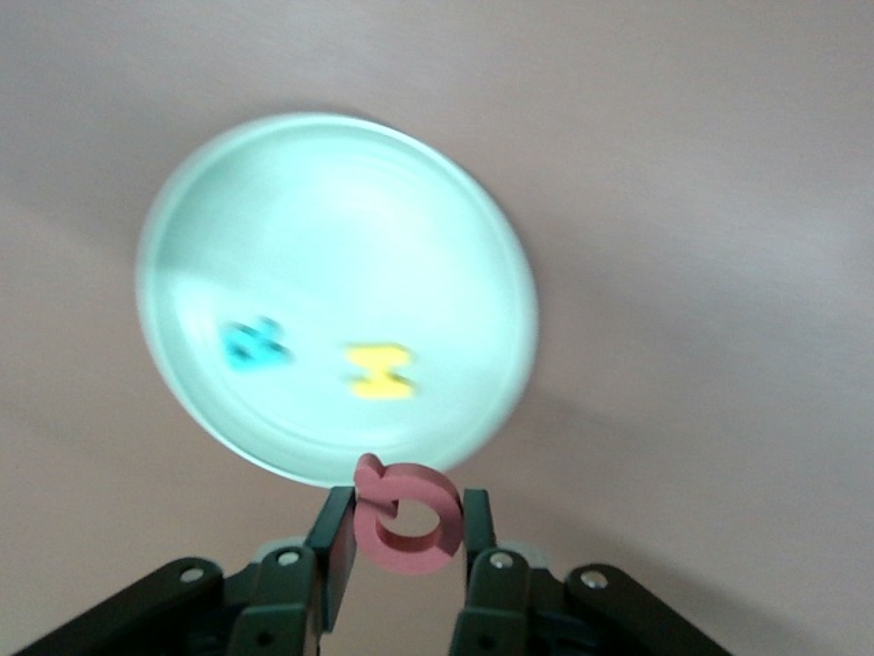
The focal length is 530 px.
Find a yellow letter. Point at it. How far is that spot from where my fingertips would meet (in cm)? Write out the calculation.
Where the fingertips would meet: pixel (408, 534), depth ~ 16.4 cm
Yellow letter: pixel (378, 372), depth ~ 29.5 cm
Ahead = object depth - fingertip depth = 29.5 - 16.4 = 13.1 cm
Right of the fingertips ~ -2.4 cm
Down from the fingertips ~ -4.1 cm
Straight-line distance = sqrt(ahead**2 + right**2 + down**2) = sqrt(13.1**2 + (-2.4)**2 + (-4.1)**2) = 13.9 cm
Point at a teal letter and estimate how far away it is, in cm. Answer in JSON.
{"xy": [254, 346], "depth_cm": 29.4}
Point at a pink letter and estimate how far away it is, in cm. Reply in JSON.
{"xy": [399, 558], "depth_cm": 15.0}
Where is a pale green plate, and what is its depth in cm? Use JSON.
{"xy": [328, 219], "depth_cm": 27.4}
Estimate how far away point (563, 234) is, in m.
0.274
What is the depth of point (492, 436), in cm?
32.0
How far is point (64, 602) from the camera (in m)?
0.391
